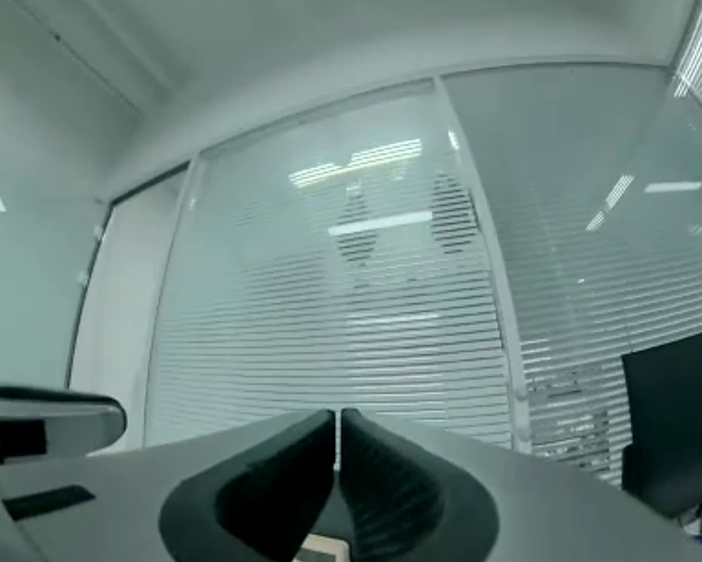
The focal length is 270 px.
Depth of the point at x=261, y=212 from the viewer? Round it.
Answer:
109 centimeters
Give me the depth of the point at x=418, y=57. Round it.
Answer:
111 centimeters
quick q: the point at x=210, y=192 under 78 centimeters from the cam? Reply YES or NO.
Answer:
NO
Work out whether the point at x=181, y=301 or the point at x=208, y=68 is the more distant one.
Answer:
the point at x=208, y=68
So how far away from us is the point at x=301, y=395 in this picture? Round it.
Answer:
81 centimeters
